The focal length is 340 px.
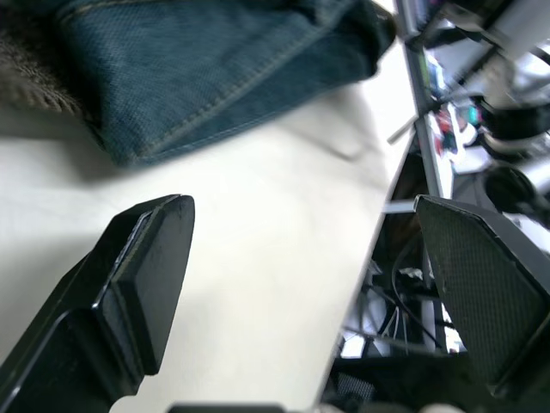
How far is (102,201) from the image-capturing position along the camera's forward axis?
0.377ft

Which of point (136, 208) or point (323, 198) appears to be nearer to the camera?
point (136, 208)

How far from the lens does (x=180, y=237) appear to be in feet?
0.292

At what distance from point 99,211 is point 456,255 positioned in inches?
4.25

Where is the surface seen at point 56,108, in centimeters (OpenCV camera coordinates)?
(-6.6, -3.0, 10.4)

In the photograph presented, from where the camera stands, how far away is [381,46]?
30.7 cm

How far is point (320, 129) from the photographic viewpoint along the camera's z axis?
0.263 m

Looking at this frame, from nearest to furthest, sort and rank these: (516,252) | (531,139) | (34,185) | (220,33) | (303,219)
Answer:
(516,252)
(34,185)
(220,33)
(303,219)
(531,139)

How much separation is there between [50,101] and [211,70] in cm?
6.7

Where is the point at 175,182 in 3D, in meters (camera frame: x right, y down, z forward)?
(-0.040, -0.009, 0.141)

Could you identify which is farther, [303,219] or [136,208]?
[303,219]

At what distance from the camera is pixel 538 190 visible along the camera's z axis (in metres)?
0.321

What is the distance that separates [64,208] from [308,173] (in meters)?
0.163

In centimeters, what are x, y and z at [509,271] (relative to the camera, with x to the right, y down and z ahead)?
(4.5, 1.3, 6.3)

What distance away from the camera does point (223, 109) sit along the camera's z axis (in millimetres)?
159

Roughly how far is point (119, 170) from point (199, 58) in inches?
2.31

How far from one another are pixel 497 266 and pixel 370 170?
0.290 m

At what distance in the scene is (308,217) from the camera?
0.750 feet

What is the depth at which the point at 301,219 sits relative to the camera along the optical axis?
220 mm

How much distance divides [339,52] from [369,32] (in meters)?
0.043

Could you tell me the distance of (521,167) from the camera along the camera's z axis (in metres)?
0.328

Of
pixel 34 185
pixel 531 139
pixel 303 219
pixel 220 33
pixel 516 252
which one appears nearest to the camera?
pixel 516 252

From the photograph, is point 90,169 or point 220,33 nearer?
point 90,169
